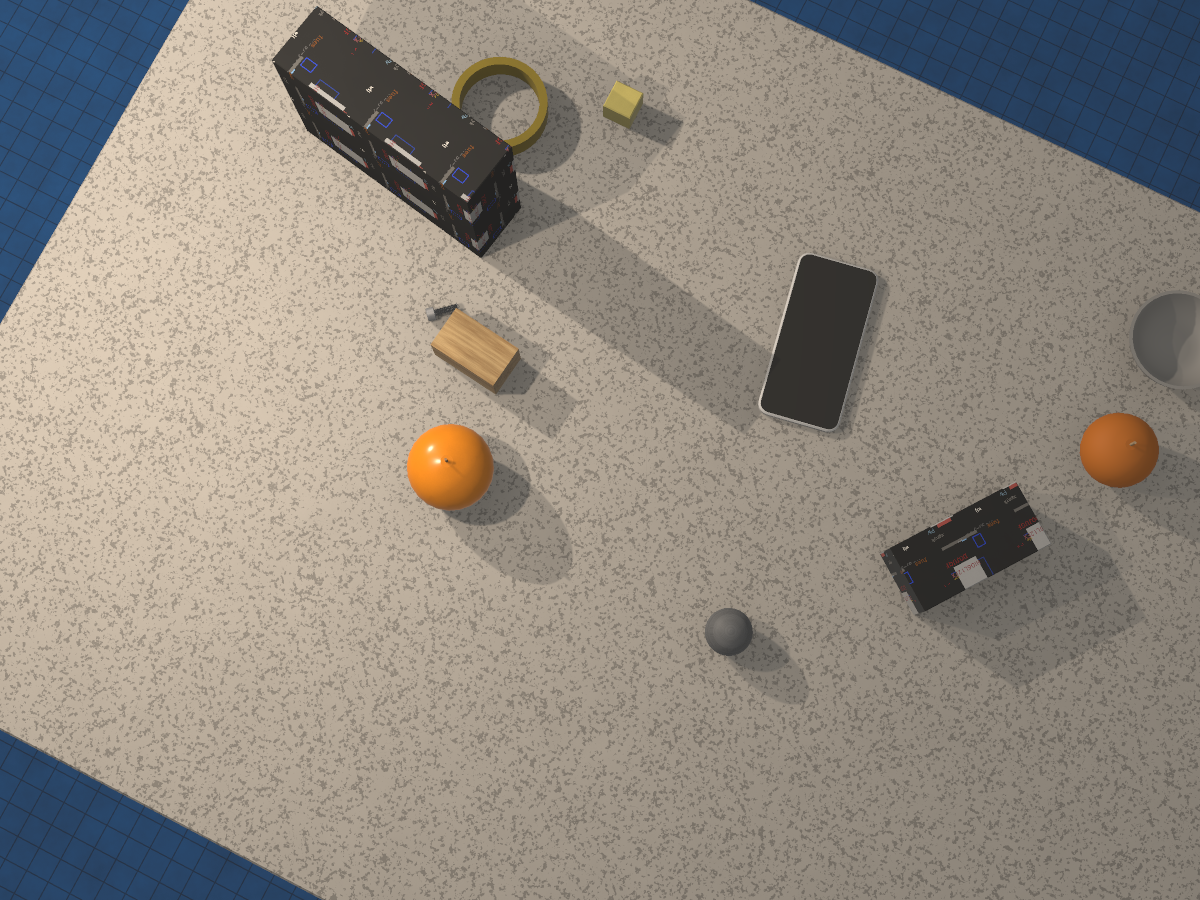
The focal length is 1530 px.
How wide is the ball from the gripper's point of view, in centimeters? A rough figure will do. Digits only. Answer: 4
What's the camera's distance to the box located at column 400, row 131, in centimeters? A rough figure will do. Digits only. Answer: 129
Quick check: how far is the cube located at column 623, row 104 from the box located at column 400, row 131, in centimeters? A rough figure will do. Digits only. Answer: 25
